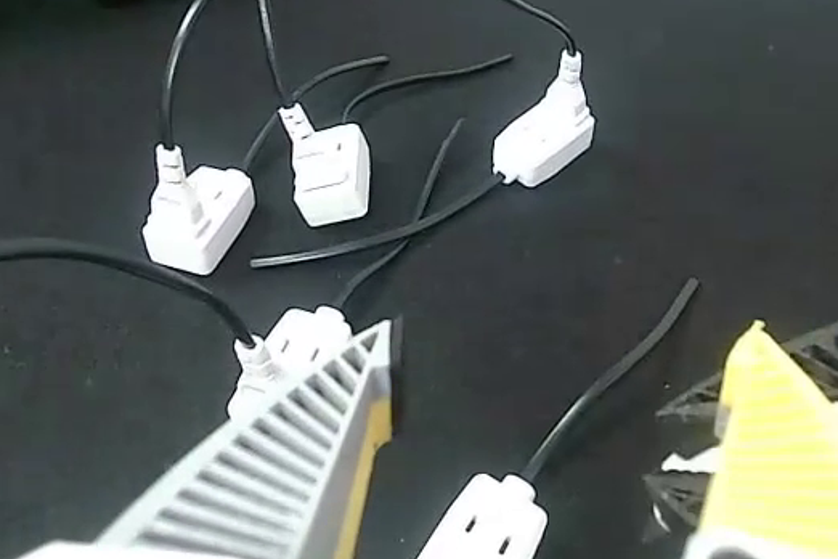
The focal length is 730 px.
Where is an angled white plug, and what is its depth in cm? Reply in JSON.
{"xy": [554, 132], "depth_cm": 35.8}
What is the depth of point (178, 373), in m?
0.282
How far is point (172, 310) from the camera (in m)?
0.300
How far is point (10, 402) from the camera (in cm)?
27.2
